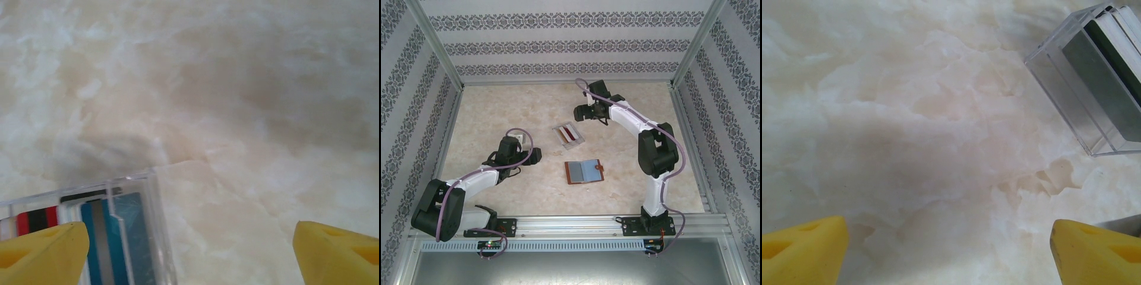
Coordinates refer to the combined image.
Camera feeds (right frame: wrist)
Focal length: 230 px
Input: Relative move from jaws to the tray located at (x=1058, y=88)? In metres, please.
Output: Should be 0.101 meters to the right, 0.024 meters up and 0.147 meters forward.
